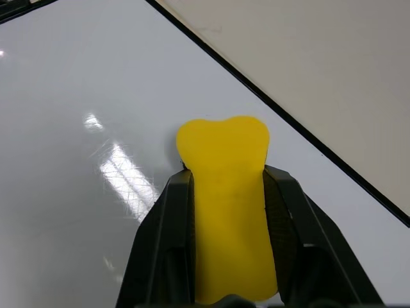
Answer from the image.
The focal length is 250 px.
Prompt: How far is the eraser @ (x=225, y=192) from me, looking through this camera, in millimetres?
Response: It's roughly 92 millimetres from the lens.

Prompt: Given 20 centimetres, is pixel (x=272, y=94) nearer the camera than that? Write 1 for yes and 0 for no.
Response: 1

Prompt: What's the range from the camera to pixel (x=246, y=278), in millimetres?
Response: I'd say 80 millimetres.

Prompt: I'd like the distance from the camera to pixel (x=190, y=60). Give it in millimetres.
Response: Somewhere near 132 millimetres.

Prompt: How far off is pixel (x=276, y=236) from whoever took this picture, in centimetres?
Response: Approximately 7.7 centimetres.

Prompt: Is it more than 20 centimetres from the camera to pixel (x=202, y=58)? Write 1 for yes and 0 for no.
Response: 0

